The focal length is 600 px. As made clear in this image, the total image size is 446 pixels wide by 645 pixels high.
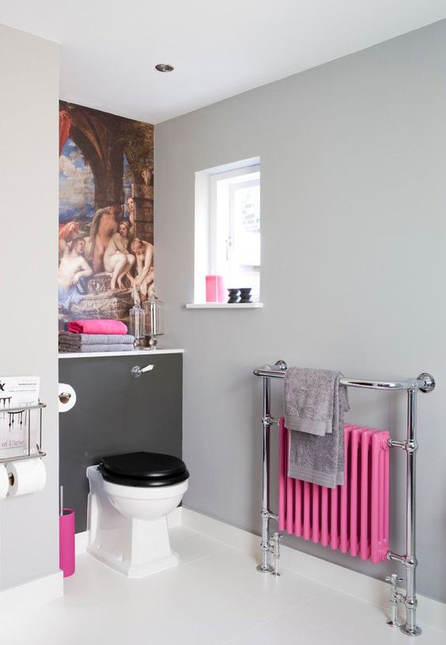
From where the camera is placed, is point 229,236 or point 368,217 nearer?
point 368,217

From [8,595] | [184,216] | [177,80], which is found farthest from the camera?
[184,216]

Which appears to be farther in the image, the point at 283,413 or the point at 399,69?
the point at 283,413

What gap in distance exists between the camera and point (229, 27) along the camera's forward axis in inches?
90.7

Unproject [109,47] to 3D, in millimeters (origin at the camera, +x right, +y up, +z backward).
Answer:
(-470, 1142, -2471)

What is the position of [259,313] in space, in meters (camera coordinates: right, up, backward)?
(0.18, 0.04, -2.92)

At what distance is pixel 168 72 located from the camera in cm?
272

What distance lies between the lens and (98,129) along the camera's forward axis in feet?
10.6

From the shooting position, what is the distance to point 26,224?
239 cm

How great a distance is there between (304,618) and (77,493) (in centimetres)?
121

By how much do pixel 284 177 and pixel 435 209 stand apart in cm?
80

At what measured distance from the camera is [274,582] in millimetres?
2631

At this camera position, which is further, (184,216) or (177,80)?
(184,216)

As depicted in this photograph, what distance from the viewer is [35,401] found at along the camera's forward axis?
7.75ft

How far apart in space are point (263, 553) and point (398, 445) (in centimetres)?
91

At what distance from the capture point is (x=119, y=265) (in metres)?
3.34

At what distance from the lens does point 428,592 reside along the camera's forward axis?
2.28 m

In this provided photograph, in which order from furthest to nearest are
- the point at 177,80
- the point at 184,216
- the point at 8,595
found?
the point at 184,216, the point at 177,80, the point at 8,595

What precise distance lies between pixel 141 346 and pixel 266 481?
108 cm

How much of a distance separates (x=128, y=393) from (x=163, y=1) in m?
1.80

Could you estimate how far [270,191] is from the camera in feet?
9.41

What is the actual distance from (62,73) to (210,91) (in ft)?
2.33

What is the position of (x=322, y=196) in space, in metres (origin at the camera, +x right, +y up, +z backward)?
(0.44, 0.56, -2.64)
